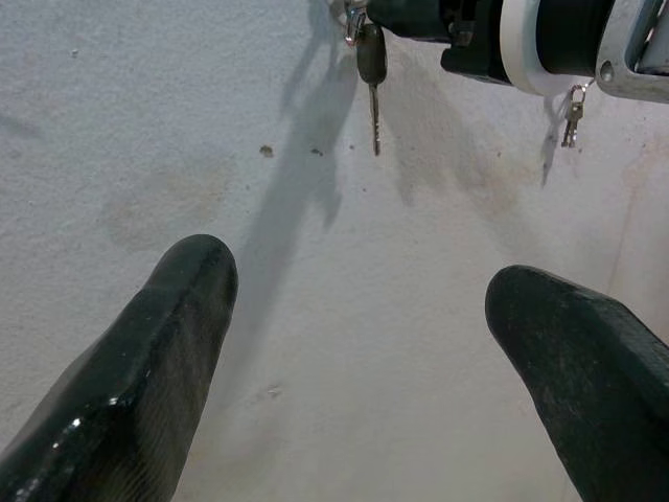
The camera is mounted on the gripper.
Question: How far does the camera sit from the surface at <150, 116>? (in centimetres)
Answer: Maybe 21.5 centimetres.

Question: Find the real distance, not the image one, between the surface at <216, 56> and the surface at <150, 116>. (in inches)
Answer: The distance is about 1.8 inches.

